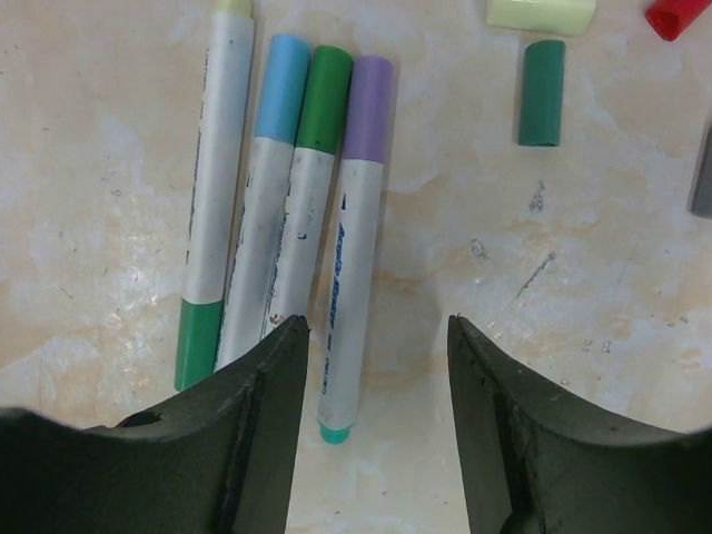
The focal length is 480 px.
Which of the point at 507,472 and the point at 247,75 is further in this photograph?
the point at 247,75

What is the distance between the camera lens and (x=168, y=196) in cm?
15.7

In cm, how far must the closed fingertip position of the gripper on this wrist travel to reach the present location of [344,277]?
1.9

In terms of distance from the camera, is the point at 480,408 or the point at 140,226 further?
the point at 140,226

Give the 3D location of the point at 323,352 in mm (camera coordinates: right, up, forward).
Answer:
(-11, -29, 164)

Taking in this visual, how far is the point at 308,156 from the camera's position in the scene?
14.4 cm

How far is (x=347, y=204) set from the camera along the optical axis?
0.146 meters

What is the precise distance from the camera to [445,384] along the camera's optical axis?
0.541 ft

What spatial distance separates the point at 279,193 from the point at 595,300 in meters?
0.111

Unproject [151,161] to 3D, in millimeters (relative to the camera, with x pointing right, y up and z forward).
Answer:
(-65, 34, 156)

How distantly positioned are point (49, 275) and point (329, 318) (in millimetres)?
94

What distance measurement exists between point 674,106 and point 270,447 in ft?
0.521

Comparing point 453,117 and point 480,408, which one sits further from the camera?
point 453,117

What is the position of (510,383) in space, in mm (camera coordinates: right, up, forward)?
(30, -22, 91)

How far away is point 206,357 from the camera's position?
15.6 centimetres

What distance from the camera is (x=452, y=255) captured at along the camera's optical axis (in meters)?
0.158

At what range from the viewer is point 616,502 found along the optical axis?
0.048m

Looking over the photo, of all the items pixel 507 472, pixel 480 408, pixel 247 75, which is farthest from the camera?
pixel 247 75

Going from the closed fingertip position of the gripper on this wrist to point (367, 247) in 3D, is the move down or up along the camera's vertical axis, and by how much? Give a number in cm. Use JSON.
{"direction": "up", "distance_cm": 2.5}

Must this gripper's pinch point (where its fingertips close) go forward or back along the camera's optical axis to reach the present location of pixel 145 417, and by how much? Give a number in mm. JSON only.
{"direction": "back", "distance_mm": 73}

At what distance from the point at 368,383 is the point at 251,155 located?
0.084 meters

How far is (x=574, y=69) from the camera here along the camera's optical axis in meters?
0.149

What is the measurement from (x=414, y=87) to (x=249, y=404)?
0.111 metres

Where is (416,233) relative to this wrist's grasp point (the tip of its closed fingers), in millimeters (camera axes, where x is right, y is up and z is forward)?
(13, 30, 8)

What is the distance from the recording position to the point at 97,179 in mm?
157

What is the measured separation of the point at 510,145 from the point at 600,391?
0.091 meters

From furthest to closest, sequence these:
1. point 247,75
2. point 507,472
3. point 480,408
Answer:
1. point 247,75
2. point 480,408
3. point 507,472
